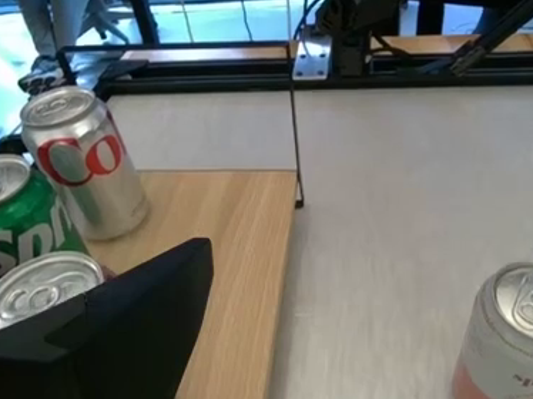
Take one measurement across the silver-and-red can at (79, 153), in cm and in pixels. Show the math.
True span ~ 12.6 cm
Opposite edges: (48, 92), (120, 234)
Apparent span = sqrt((120 - 48)**2 + (234 - 92)**2) = 159 px
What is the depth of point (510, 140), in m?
0.548
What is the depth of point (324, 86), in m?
0.653
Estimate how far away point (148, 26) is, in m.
2.213
